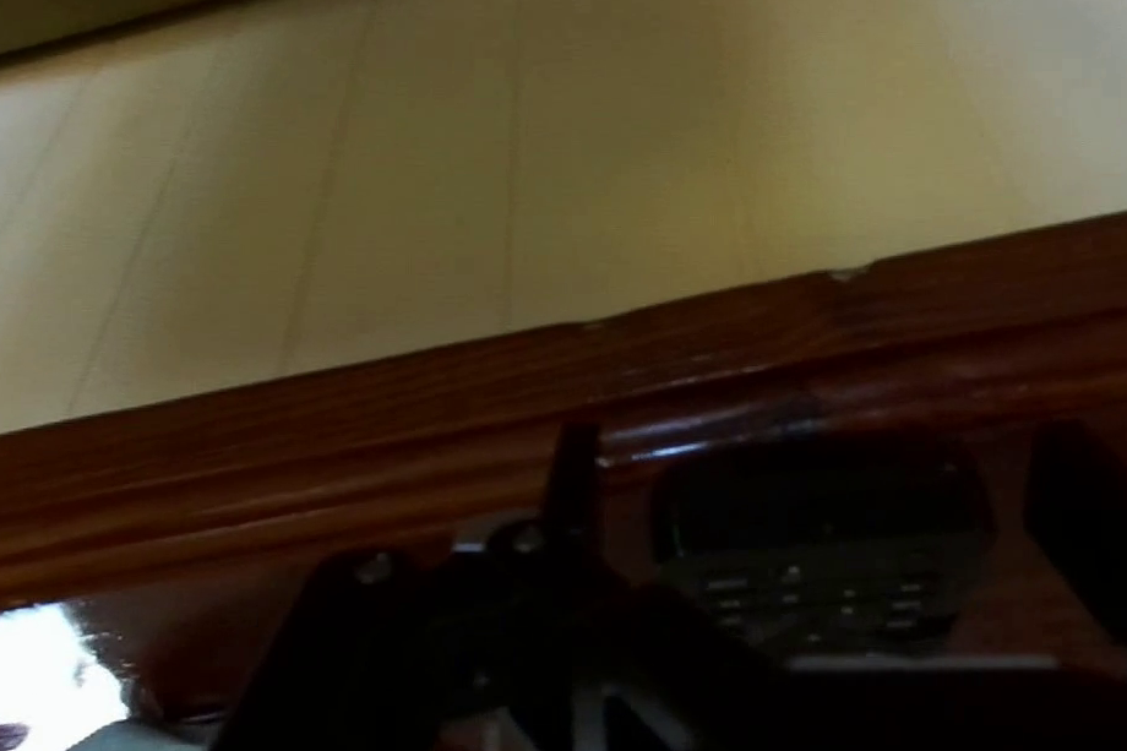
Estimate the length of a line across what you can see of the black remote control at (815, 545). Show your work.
Real span: about 6.0 cm
Edges: (651, 554), (992, 536)
Apparent span = sqrt((992 - 651)^2 + (554 - 536)^2) = 341 px
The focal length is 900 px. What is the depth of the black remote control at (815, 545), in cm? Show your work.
Depth = focal length * real span / apparent span = 900 * 6.0 / 341 = 15.8 cm
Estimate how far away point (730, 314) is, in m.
0.174
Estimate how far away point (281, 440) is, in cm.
18.0
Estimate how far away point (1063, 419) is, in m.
0.158
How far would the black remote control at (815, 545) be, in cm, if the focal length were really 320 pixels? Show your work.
Depth = focal length * real span / apparent span = 320 * 6.0 / 341 = 5.6 cm
